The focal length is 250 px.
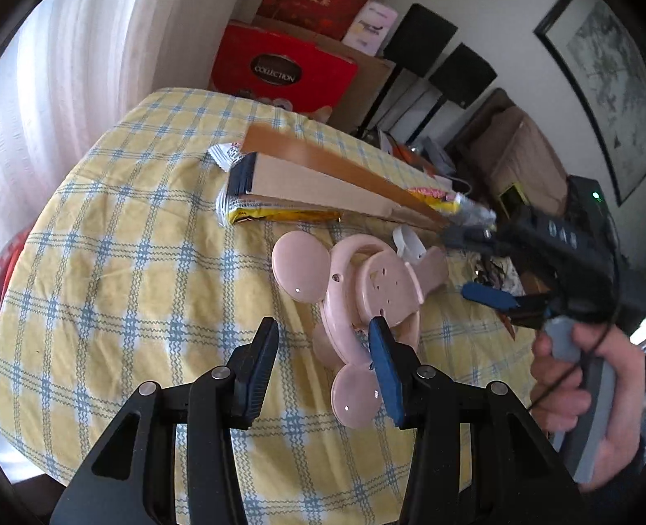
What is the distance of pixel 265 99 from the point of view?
1.598ft

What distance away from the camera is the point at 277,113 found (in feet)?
0.864

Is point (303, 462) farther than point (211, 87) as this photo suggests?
No

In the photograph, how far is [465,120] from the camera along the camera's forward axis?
885mm

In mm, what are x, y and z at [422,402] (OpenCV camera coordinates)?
(31, 44, 67)

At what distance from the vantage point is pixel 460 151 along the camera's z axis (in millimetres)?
877

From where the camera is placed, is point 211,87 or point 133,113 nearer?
point 133,113

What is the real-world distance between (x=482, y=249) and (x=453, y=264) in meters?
0.107

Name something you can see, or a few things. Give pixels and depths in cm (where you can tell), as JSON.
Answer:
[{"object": "pink toy", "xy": [357, 299], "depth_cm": 13.2}, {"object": "yellow packet", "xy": [283, 214], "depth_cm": 17.6}, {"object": "checked table", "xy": [118, 249], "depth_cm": 11.6}, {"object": "long box", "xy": [324, 179]}]

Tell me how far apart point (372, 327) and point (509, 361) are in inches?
9.78

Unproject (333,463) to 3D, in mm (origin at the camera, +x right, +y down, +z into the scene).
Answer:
(6, 109, 106)

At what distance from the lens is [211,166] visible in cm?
18.0

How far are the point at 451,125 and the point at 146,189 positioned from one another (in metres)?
1.217

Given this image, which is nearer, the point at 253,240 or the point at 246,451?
the point at 246,451

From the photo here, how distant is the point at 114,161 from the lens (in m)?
0.142

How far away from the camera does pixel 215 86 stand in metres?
0.441

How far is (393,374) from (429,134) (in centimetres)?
121.3

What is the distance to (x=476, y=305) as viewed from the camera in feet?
0.800
